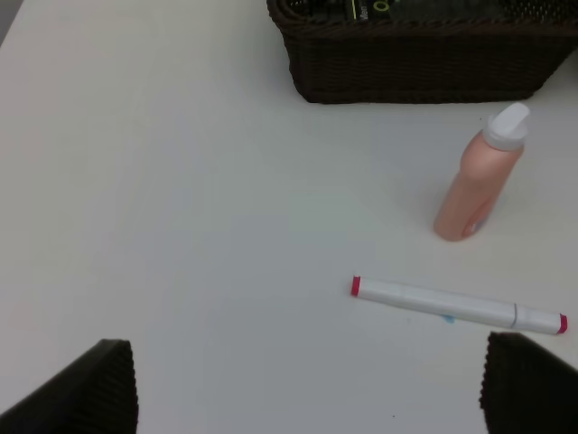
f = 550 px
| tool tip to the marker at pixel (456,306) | 0.31 meters |
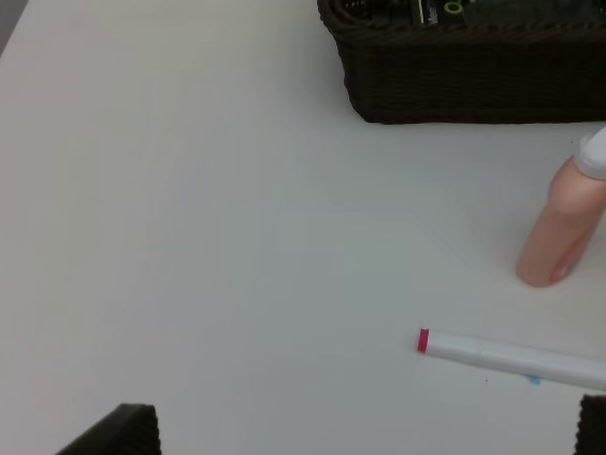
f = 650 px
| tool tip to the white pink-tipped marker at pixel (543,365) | 0.32 meters |
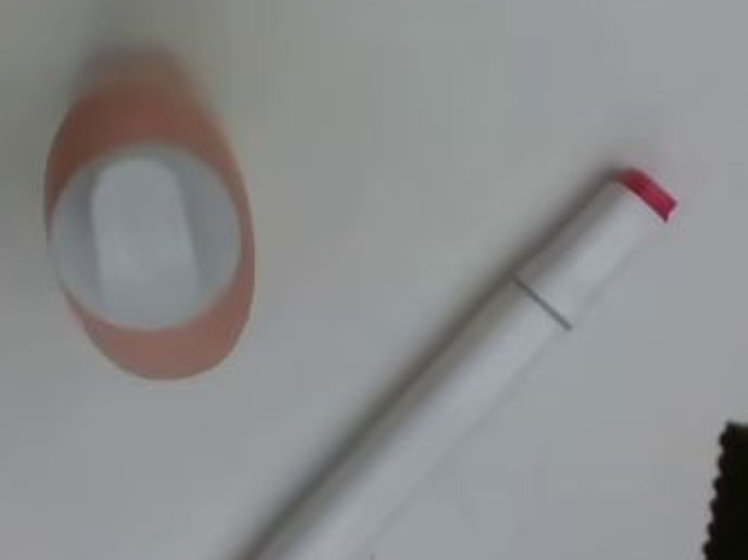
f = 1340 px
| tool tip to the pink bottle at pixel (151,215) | 0.06 meters |
